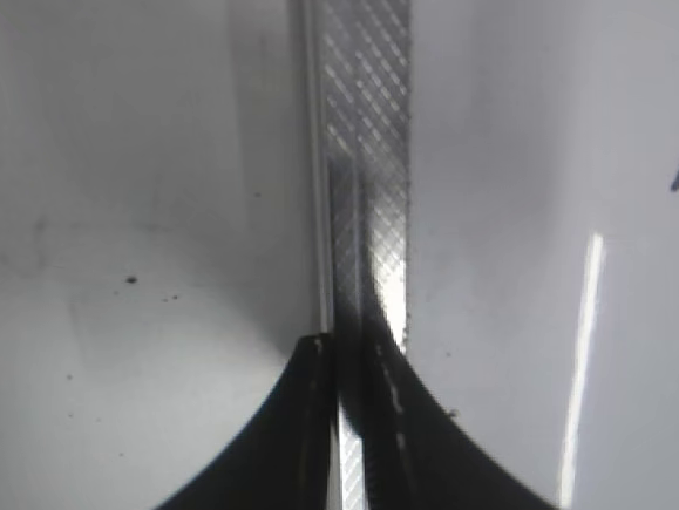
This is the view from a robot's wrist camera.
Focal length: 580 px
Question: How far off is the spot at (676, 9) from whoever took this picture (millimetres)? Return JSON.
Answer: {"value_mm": 110}

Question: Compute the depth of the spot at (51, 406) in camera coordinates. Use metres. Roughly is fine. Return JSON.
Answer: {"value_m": 0.12}

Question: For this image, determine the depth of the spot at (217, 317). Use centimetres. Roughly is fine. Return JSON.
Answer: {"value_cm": 12}

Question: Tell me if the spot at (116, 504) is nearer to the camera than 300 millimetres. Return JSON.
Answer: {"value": true}

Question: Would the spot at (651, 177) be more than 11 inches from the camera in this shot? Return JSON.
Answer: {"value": false}

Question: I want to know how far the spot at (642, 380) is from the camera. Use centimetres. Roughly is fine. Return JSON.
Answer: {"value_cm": 15}

